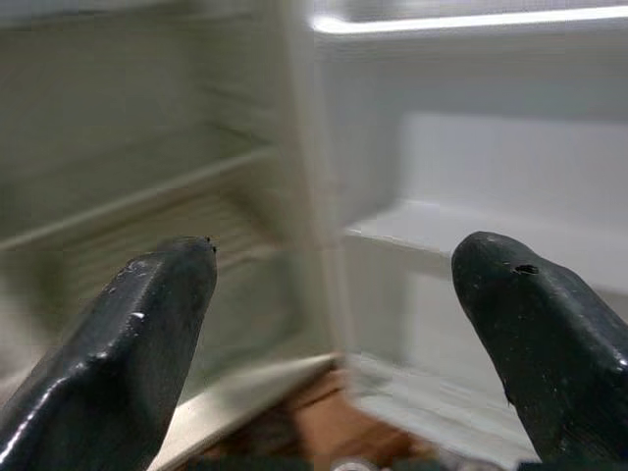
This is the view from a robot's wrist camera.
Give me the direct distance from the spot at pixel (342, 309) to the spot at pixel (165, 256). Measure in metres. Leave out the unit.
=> 0.416
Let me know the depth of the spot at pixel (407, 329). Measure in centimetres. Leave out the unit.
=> 49.5
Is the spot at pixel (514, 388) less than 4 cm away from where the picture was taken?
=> No.
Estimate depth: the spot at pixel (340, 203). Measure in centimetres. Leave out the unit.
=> 40.9
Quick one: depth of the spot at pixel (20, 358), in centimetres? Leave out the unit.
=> 42.7
